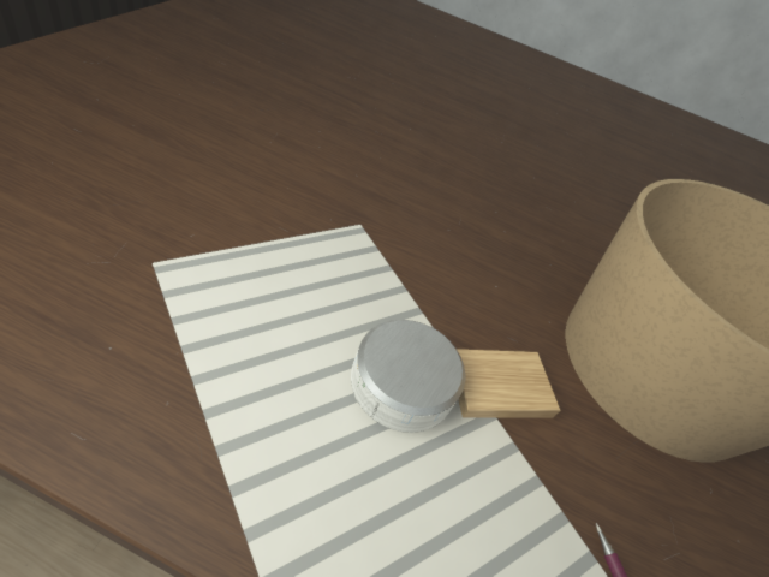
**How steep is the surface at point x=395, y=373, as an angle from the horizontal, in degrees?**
0 degrees

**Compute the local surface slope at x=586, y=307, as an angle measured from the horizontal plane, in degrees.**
83 degrees

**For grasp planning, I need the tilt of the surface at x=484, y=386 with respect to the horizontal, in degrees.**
0 degrees

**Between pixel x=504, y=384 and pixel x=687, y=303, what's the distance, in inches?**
5.7 inches

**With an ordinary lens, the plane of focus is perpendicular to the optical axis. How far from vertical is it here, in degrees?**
46 degrees

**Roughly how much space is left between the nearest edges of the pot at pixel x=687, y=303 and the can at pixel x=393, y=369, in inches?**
4.9 inches

